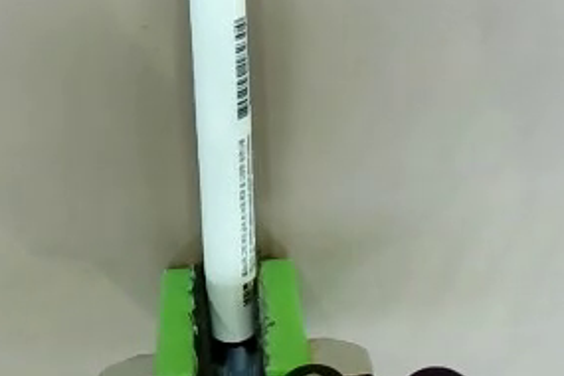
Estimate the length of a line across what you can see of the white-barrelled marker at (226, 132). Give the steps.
Actual size ≈ 1.0 cm
Edge pixels: (197, 134), (251, 132)
Size in the image = √((251 - 197)² + (134 - 132)²) = 54 px
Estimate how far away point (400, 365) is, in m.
0.171
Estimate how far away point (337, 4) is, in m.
0.134
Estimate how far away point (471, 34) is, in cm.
13.6
